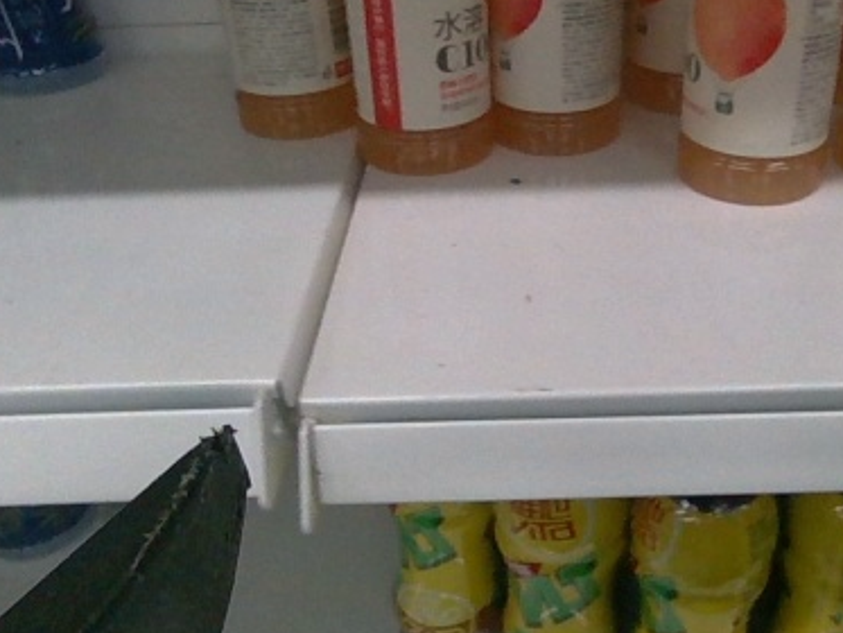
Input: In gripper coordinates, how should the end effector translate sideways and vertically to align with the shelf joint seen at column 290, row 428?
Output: 3.2 inches to the left and 4.5 inches down
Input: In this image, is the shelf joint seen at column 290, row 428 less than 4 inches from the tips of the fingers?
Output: No
